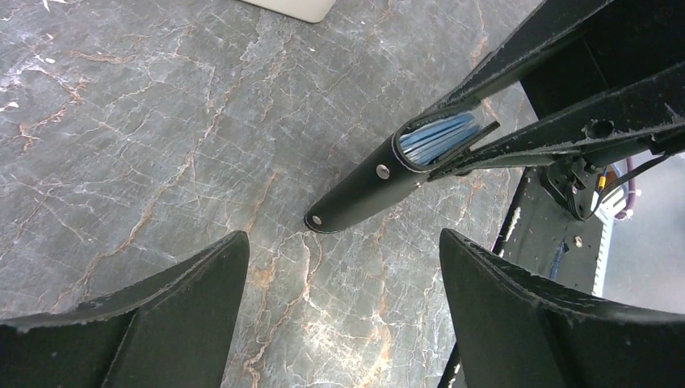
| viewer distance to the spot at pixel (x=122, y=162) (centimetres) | 19 |
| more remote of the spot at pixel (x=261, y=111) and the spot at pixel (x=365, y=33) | spot at pixel (x=365, y=33) |
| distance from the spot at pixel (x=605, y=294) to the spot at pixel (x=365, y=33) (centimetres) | 35 |
